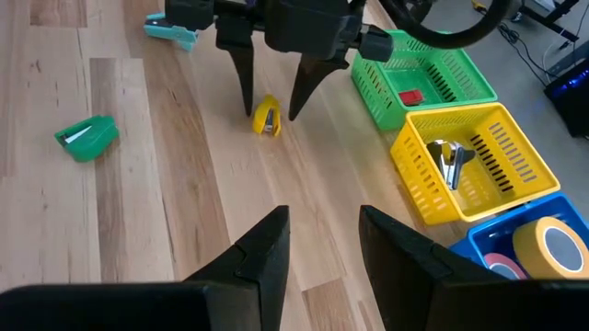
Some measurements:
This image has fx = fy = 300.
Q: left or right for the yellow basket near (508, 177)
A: Right.
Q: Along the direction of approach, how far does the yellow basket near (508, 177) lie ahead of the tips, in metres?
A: 0.220 metres.
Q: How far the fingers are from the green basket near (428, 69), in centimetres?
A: 38.3 centimetres.
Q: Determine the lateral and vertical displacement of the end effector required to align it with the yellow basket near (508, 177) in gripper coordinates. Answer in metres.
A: Right: 0.230 metres; down: 0.078 metres.
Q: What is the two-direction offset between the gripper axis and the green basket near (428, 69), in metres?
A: Right: 0.169 metres; up: 0.036 metres.
